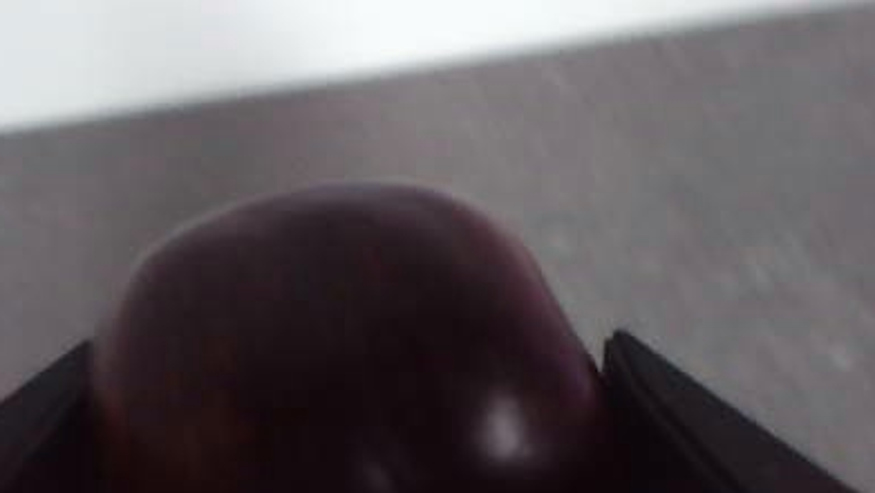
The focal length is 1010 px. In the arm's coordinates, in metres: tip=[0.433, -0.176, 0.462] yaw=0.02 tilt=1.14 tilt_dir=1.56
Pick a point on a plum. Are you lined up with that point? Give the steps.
Plum: at (356, 424)
Going straight down, the gripper lands at: (369, 367)
Offset right in the image: about -0.002 m
Offset up in the image: about -0.022 m
Image right, in the arm's axes = (cos(yaw), sin(yaw)) = (cos(0.02), sin(0.02)) = (1.000, 0.020)
Image up, in the arm's axes = (-sin(yaw), cos(yaw)) = (-0.020, 1.000)
Move = offset right * image right + offset up * image up = -0.002 * (1.000, 0.020) + (-0.022) * (-0.020, 1.000) = (-0.002, -0.022) m
Goal = tip + move = (0.433, -0.176) + (-0.002, -0.022) = (0.431, -0.198) m
Length of the move = sqrt((-0.002)^2 + (-0.022)^2) = 0.022 m
Lined up (within 0.02 m)? 0.022 >= 0.02, so no
